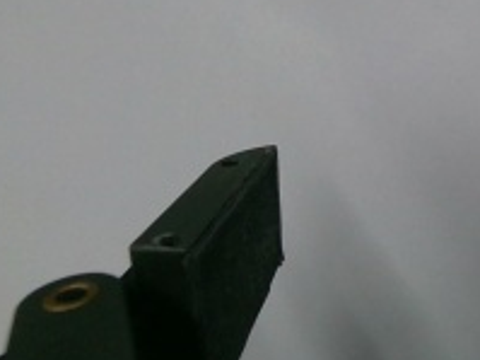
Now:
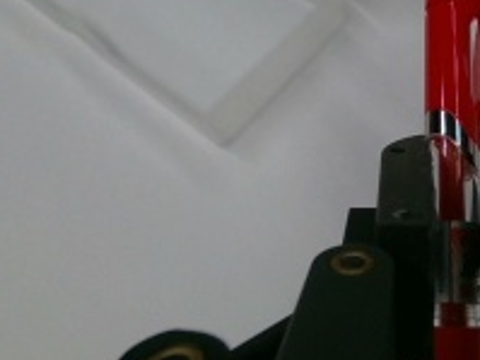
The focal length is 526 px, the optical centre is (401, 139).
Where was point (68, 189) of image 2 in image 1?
[170, 104]
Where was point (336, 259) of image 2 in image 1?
on the gripper
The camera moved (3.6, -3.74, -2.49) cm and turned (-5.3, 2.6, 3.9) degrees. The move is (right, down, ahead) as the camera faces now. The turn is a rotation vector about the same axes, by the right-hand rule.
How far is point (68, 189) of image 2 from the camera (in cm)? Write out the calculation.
Same point in image 1: (170, 104)
Lens distortion: small
Without the rotation = (170, 104) rotated by (5.3, -2.6, -3.9) degrees = (135, 71)
Disparity in y = 71 - 189 = -118 px
Pixels from centre = 71 - 139 = -68 px
Depth = (focal length * move down - pixels from centre * move ahead) / disparity = (526 * (-3.74) - (-68) * (-2.49)) / (-118) = (-1967.24 - 169.32) / (-118) = -2136.56 / (-118) = 18.1 cm
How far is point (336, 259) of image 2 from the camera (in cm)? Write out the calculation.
Same point in image 1: it moves with the camera, so can't triangulate
Depth by eye ~ 6.7 cm
